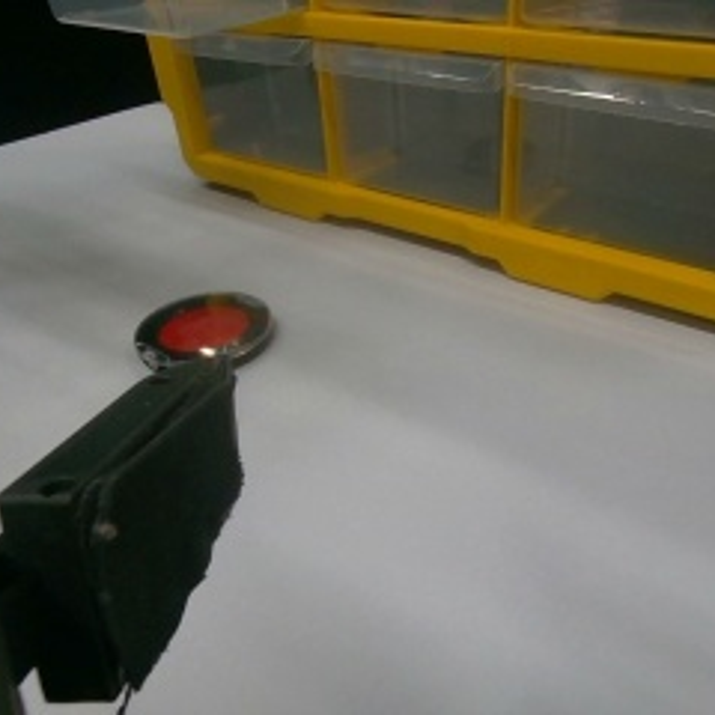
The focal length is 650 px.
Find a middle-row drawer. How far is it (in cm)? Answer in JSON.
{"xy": [636, 150], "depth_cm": 28.6}
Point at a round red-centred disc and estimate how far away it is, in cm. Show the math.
Location: (218, 323)
Edge pixels: (138, 334), (271, 324)
Span in pixels = sqrt((271 - 138)^2 + (334 - 324)^2) = 133 px
True span ≈ 6.1 cm
Depth = focal length * true span / span in pixels = 650 * 6.1 / 133 = 29.8 cm
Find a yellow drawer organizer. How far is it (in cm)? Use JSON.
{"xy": [525, 70], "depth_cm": 29.1}
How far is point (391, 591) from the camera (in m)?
0.19
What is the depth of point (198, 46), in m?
0.39
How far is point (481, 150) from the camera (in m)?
0.33
